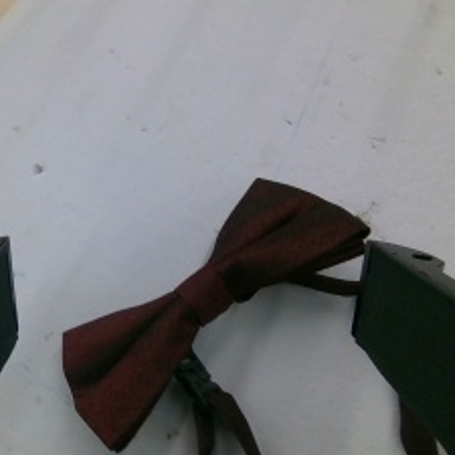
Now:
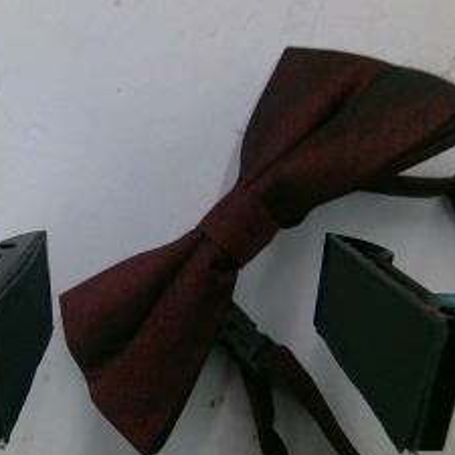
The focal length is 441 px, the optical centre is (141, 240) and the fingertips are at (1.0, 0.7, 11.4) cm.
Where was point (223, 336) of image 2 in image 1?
[182, 375]
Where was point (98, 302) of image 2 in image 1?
[92, 338]
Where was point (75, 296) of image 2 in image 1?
[75, 334]
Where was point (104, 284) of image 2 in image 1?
[99, 326]
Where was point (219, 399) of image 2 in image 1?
[174, 432]
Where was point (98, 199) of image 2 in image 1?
[105, 265]
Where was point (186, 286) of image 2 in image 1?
[160, 328]
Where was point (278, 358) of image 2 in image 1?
[224, 402]
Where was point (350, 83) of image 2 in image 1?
[294, 208]
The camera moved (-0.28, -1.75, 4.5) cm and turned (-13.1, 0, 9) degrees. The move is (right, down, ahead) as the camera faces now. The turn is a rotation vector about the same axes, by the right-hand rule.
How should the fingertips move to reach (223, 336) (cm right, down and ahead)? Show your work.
Match in image 1: (182, 375)
Lens distortion: small
With the camera's turn undone = (182, 375) rotated by (13.1, 0, -9) degrees = (192, 263)
Parallax in y = 263 − 336 = -73 px
Pixels from centre = 263 − 240 = 23 px
Depth = (focal length × move down − pixels from centre × move ahead) / parallax = (441 × (-1.75) − 23 × 4.5) / (-73) = (-771.75 − 103.5) / (-73) = -875.25 / (-73) = 12.0 cm
Right of the camera = (x − centre x) × depth / focal length = (223 − 141) × 12.0 / 441 = 2.2 cm
Down from the camera = (y − centre y) × depth / focal length = (336 − 240) × 12.0 / 441 = 2.6 cm
From the fingertips = (right, down, depth) − fingertips = (2.2, 2.6, 12.0) − (1.0, 0.7, 11.4) = (1.2, 1.9, 0.6) cm
Is that point where the fingertips would close? no
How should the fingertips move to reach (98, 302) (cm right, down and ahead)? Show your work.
Match in image 1: (92, 338)
Lens distortion: small
With the camera's turn undone = (92, 338) rotated by (13.1, 0, -9) degrees = (101, 242)
Parallax in y = 242 − 302 = -60 px
Pixels from centre = 242 − 240 = 2 px
Depth = (focal length × move down − pixels from centre × move ahead) / parallax = (441 × (-1.75) − 2 × 4.5) / (-60) = (-771.75 − 9) / (-60) = -780.75 / (-60) = 13.0 cm
Right of the camera = (x − centre x) × depth / focal length = (98 − 141) × 13.0 / 441 = -1.3 cm
Down from the camera = (y − centre y) × depth / focal length = (302 − 240) × 13.0 / 441 = 1.8 cm
From the fingertips = (right, down, depth) − fingertips = (-1.3, 1.8, 13.0) − (1.0, 0.7, 11.4) = (-2.3, 1.1, 1.6) cm
Is that point where the fingertips would close? maybe
